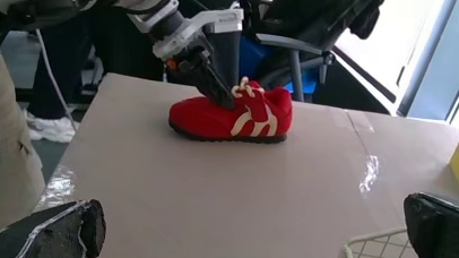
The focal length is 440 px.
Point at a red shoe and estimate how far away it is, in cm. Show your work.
Position in the image: (261, 117)
Edge pixels: (171, 110), (292, 110)
Span in the image = 292 - 171 = 121 px
Physical span ~ 16.5 cm
Distance from the camera = focal length * physical span / span in the image = 440 * 16.5 / 121 = 60.0 cm
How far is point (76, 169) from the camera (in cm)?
50.9
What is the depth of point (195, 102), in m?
0.599
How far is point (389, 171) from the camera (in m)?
0.584
